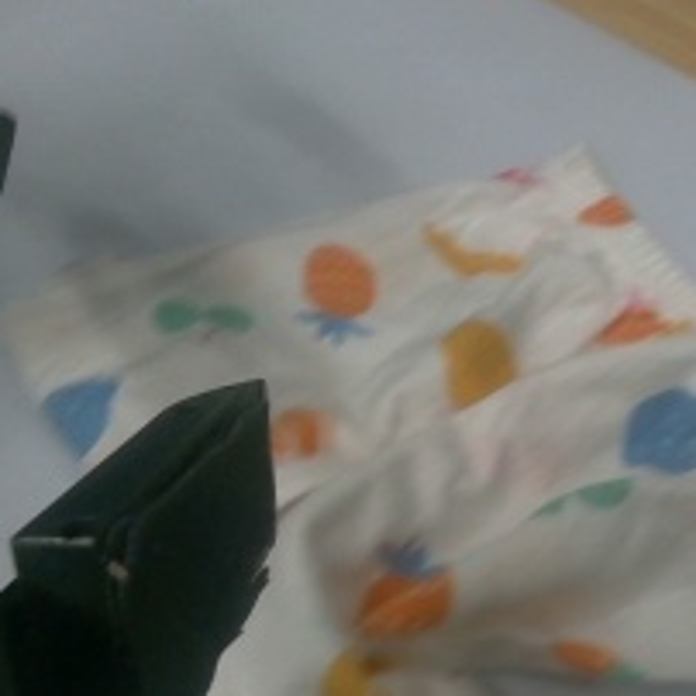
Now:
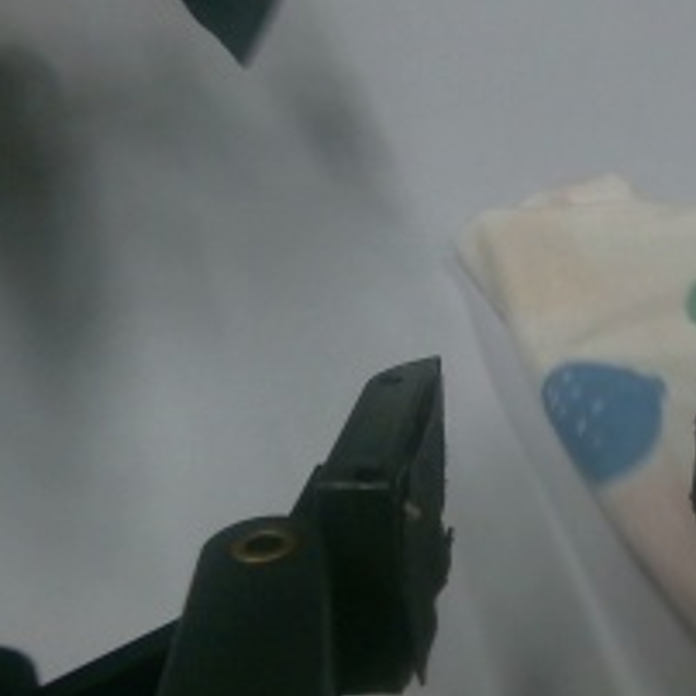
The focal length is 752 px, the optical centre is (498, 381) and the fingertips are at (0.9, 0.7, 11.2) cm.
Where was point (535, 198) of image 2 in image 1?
[46, 284]
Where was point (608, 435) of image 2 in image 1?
[81, 425]
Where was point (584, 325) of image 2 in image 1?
[73, 359]
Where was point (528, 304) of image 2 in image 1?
[32, 356]
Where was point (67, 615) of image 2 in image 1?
out of view
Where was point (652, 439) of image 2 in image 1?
[107, 421]
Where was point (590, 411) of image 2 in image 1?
[69, 413]
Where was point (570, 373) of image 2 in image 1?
[61, 393]
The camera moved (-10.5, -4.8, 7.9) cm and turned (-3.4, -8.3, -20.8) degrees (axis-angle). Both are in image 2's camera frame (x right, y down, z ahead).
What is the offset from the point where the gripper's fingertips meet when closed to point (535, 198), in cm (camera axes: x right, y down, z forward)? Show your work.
Match in image 1: (46, 284)
Lens distortion: small
With the camera's turn undone = (46, 284) rotated by (3.4, 8.3, 20.8) degrees = (242, 119)
Shift in x = 242 - 535 = -293 px
Pixels from centre = 242 - 498 = -256 px
Depth = (focal length * move right - pixels from centre * move ahead) / shift = (752 * (-10.5) - (-256) * 7.9) / (-293) = (-7896 - (-2022.4)) / (-293) = -5873.6 / (-293) = 20.0 cm
Right of the camera = (x - centre x) * depth / focal length = (535 - 498) * 20.0 / 752 = 1.0 cm
Down from the camera = (y - centre y) * depth / focal length = (198 - 381) * 20.0 / 752 = -4.9 cm
From the fingertips = (right, down, depth) - fingertips = (1.0, -4.9, 20.0) - (0.9, 0.7, 11.2) = (0.1, -5.6, 8.8) cm
Would the fingertips close on that exact spot? no
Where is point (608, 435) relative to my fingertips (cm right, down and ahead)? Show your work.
Match in image 1: (81, 425)
Lens distortion: small
With the camera's turn undone = (81, 425) rotated by (3.4, 8.3, 20.8) degrees = (229, 257)
Shift in x = 229 - 608 = -379 px
Pixels from centre = 229 - 498 = -269 px
Depth = (focal length * move right - pixels from centre * move ahead) / shift = (752 * (-10.5) - (-269) * 7.9) / (-379) = (-7896 - (-2125.1)) / (-379) = -5770.9 / (-379) = 15.2 cm
Right of the camera = (x - centre x) * depth / focal length = (608 - 498) * 15.2 / 752 = 2.2 cm
Down from the camera = (y - centre y) * depth / focal length = (435 - 381) * 15.2 / 752 = 1.1 cm
From the fingertips = (right, down, depth) - fingertips = (2.2, 1.1, 15.2) - (0.9, 0.7, 11.2) = (1.3, 0.4, 4.0) cm
Would the fingertips close on that exact spot? no
